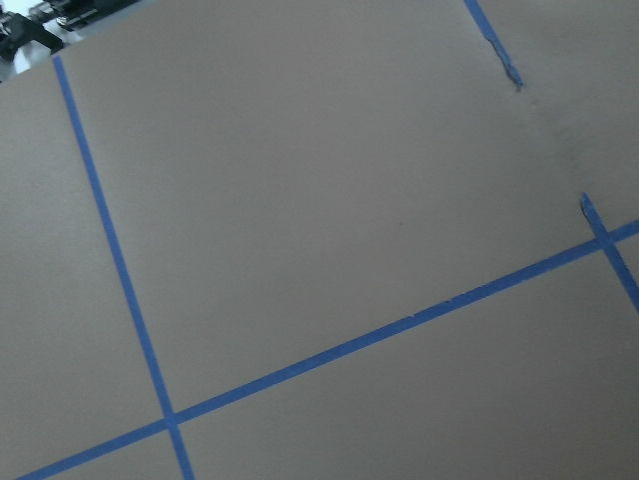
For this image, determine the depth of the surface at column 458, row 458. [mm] Approximately 368 mm.
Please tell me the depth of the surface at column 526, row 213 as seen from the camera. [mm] Approximately 387 mm.
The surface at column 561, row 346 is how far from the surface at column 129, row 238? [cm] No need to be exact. Approximately 39 cm.
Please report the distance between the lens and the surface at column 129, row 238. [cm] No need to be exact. Approximately 45 cm.
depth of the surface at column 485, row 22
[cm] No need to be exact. Approximately 42 cm.
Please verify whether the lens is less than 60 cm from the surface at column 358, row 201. Yes.
